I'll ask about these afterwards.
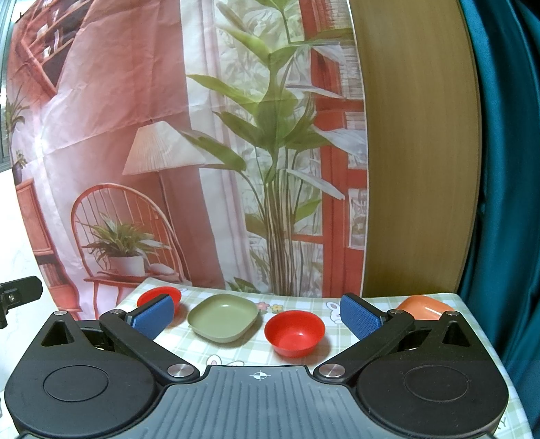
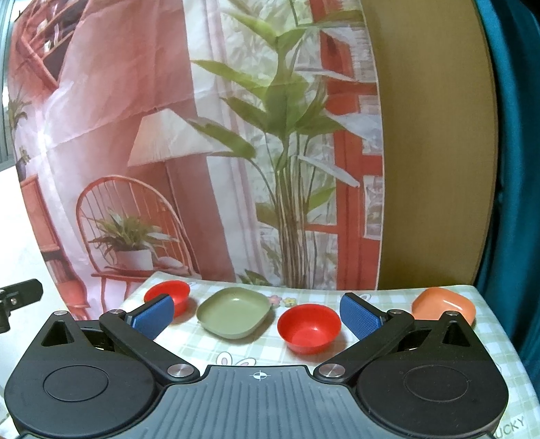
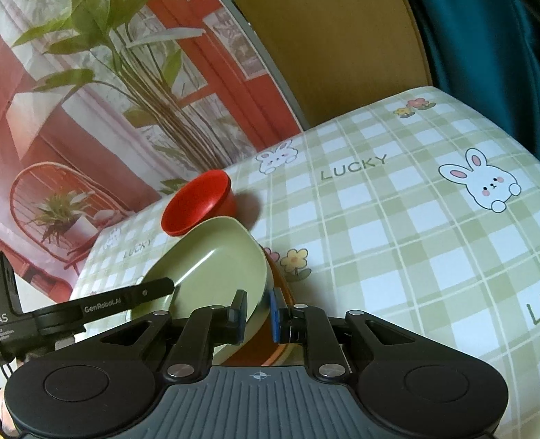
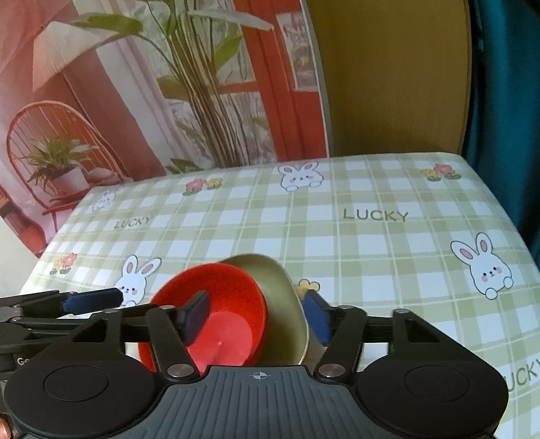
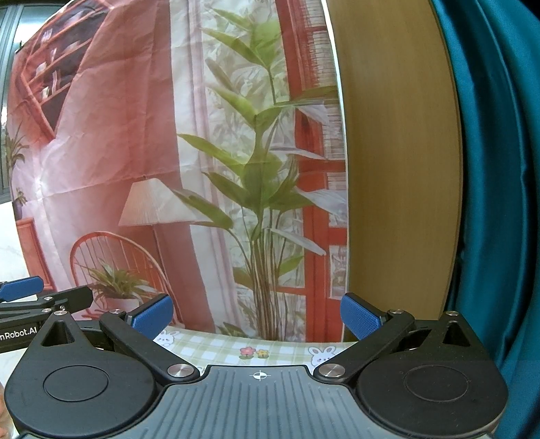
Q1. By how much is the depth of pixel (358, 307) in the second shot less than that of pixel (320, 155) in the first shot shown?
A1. 43.1 centimetres

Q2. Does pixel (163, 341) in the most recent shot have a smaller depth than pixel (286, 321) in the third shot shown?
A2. nope

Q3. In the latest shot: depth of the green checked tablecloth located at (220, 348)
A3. approx. 62.2 centimetres

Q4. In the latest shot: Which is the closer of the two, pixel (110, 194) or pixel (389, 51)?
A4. pixel (389, 51)

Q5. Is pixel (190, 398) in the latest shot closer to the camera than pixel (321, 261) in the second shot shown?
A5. yep

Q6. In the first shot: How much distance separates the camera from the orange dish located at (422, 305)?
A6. approx. 50.5 centimetres

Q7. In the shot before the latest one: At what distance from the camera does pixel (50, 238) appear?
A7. approx. 71.8 centimetres

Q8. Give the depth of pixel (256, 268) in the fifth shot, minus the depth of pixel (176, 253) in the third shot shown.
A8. 41.9 centimetres

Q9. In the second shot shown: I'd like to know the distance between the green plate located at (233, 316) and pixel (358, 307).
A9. approx. 46.4 centimetres

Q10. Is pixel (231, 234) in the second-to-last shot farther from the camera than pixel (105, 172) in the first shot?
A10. nope

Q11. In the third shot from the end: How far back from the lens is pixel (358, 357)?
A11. approx. 6.8 centimetres

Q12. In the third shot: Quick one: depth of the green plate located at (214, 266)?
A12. approx. 20.8 centimetres

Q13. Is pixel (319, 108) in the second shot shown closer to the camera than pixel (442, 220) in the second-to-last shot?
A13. nope

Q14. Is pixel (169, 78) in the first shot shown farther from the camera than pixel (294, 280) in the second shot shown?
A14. nope

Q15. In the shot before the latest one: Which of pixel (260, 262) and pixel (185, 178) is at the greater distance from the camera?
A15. pixel (185, 178)

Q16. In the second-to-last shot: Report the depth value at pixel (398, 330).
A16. approx. 7.3 centimetres

